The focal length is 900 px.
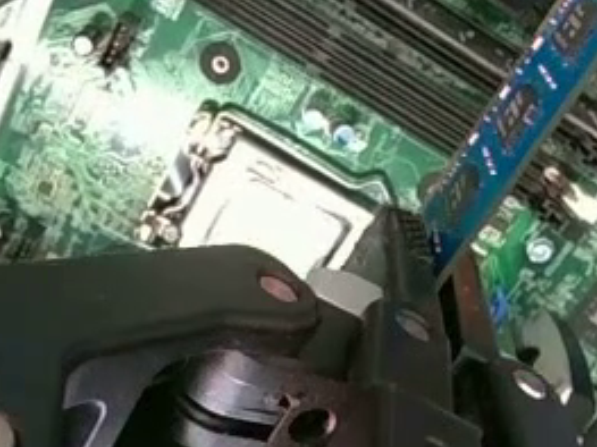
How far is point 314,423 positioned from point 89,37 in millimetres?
185

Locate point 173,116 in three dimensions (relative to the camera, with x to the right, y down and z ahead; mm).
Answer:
(-37, -31, 279)

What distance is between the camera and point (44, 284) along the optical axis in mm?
97

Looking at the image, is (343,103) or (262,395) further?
(343,103)

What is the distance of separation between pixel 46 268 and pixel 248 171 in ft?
0.589

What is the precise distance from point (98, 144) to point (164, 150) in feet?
0.067

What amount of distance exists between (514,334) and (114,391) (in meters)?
0.195

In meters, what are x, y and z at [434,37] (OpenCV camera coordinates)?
(0.038, -0.051, 0.254)

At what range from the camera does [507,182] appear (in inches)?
6.03

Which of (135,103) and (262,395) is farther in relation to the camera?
(135,103)

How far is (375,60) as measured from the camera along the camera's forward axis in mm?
260

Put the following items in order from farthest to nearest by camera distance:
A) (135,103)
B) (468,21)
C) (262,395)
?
1. (135,103)
2. (468,21)
3. (262,395)

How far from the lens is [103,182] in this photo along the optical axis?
0.290 m

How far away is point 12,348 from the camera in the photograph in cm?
8.6

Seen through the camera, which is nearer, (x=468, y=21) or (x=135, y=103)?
(x=468, y=21)

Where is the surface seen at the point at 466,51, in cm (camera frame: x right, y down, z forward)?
(4.7, -4.7, 25.4)

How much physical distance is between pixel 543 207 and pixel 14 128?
0.532ft

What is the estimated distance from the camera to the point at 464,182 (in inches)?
6.46

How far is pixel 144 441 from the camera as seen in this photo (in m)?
0.109

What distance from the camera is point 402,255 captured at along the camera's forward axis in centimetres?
14.9

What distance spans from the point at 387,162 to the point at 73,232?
104 mm

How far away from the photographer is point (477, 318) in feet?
0.469

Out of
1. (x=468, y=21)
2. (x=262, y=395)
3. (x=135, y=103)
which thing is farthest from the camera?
(x=135, y=103)
